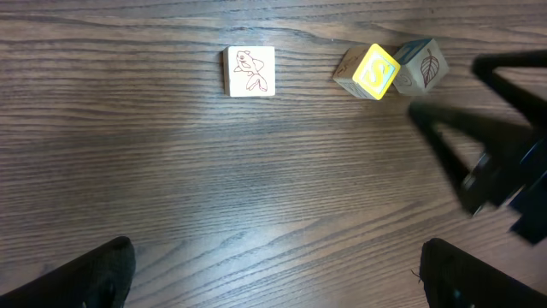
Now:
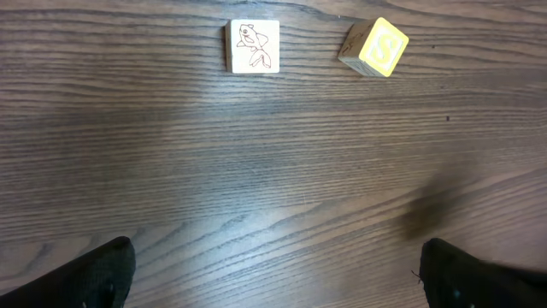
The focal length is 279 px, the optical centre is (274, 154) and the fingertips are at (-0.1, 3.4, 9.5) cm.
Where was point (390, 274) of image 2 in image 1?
[389, 288]
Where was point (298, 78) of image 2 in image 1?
[294, 98]
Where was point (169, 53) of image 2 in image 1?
[170, 77]
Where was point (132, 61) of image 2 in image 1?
[134, 85]
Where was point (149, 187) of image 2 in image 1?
[150, 207]
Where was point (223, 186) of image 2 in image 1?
[222, 204]
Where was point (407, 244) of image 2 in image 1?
[405, 258]
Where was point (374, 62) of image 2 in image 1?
[367, 85]
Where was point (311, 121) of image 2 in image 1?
[307, 140]
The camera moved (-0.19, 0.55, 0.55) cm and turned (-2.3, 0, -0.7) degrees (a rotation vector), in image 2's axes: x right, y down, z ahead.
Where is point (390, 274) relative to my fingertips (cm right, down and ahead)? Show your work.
In image 1: (389, 288)
Lens distortion: small
Corrected for the turn = (389, 288) rotated by (2.3, 0, 0.7) degrees = (385, 276)
Shift in x = 385 - 390 = -5 px, too small to triangulate
Depth ≈ 30.1 cm
Right of the camera = (x - centre x) · depth / focal length = (390 - 274) · 30.1 / 279 = 12.5 cm
Down from the camera = (y - centre y) · depth / focal length = (274 - 154) · 30.1 / 279 = 12.9 cm
From the fingertips = (right, down, depth) - fingertips = (12.5, 12.9, 30.1) - (-0.1, 3.4, 9.5) = (12.6, 9.5, 20.6) cm
Would closing now pinch that exact spot? no
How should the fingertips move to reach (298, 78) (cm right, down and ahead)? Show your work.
In image 1: (294, 98)
Lens distortion: small
Corrected for the turn = (294, 98) rotated by (2.3, 0, 0.7) degrees = (295, 87)
Shift in y = 87 - 78 = 9 px, too small to triangulate
Depth ≈ 20.9 cm
Right of the camera = (x - centre x) · depth / focal length = (298 - 274) · 20.9 / 279 = 1.8 cm
Down from the camera = (y - centre y) · depth / focal length = (78 - 154) · 20.9 / 279 = -5.7 cm
From the fingertips = (right, down, depth) - fingertips = (1.8, -5.7, 20.9) - (-0.1, 3.4, 9.5) = (1.9, -9.1, 11.4) cm
Would closing now pinch that exact spot? no
